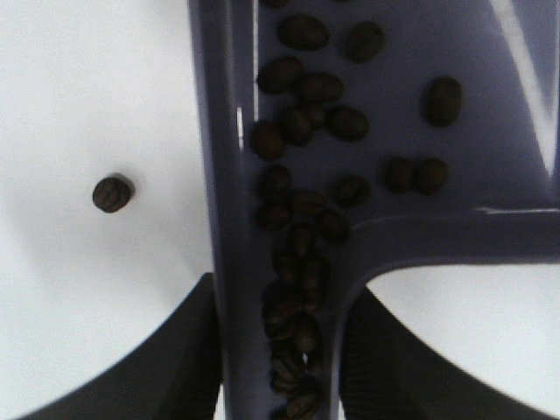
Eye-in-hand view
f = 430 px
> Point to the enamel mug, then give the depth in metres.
I'd need a view that shows the enamel mug, and this one doesn't.
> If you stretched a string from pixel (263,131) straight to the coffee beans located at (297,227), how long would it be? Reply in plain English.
Approximately 0.028 meters.
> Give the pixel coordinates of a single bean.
(112,193)
